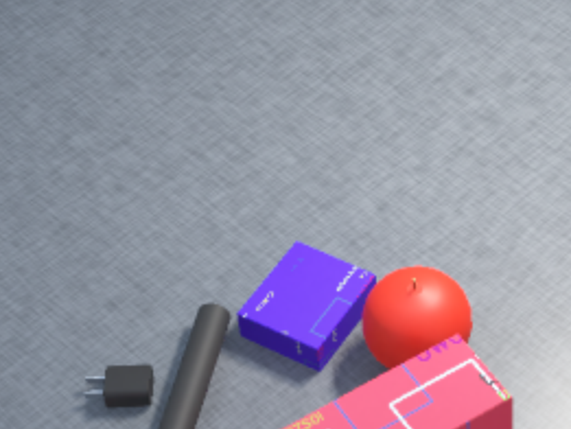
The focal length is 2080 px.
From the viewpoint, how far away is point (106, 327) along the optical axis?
1.574m

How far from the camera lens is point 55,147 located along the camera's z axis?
1.703 meters

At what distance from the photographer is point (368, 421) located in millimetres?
1243

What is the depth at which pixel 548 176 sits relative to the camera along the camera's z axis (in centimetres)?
163.4

